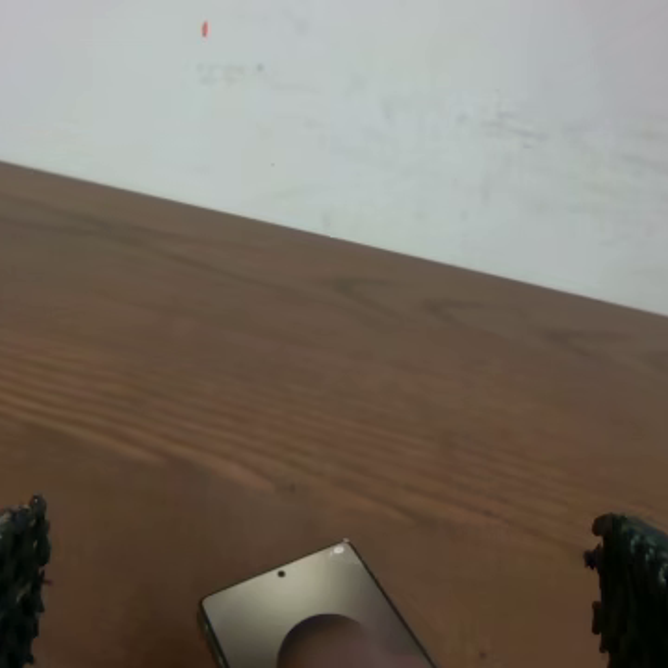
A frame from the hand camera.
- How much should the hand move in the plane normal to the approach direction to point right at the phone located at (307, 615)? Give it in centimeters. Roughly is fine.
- 1 cm to the left / 15 cm down.
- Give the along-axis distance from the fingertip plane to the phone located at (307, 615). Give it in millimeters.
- About 105 mm.
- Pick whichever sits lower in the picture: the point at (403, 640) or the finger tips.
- The point at (403, 640).
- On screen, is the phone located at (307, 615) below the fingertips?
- Yes.
